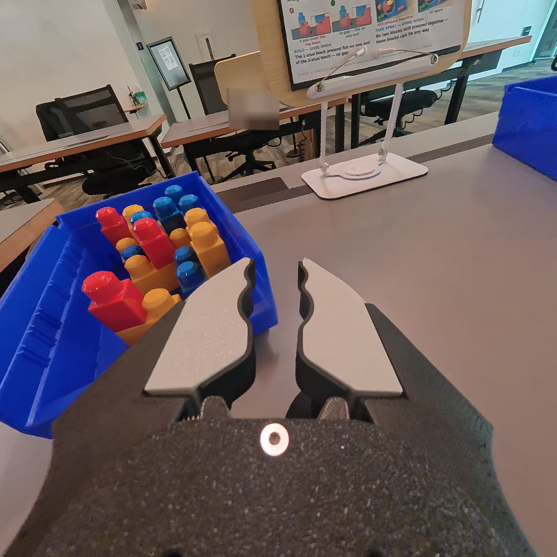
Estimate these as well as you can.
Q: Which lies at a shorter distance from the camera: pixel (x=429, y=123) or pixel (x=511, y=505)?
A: Pixel (x=511, y=505).
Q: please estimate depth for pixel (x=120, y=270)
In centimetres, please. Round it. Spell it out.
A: Thirty-nine centimetres.
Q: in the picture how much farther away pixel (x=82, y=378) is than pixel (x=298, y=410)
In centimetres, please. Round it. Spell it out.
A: Five centimetres.
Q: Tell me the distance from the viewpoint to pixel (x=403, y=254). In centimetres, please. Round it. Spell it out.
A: Thirty-one centimetres.
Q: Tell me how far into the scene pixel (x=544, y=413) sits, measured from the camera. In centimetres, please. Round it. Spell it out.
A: Sixteen centimetres.
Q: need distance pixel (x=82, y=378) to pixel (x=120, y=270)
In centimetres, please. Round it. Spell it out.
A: Twenty-one centimetres.
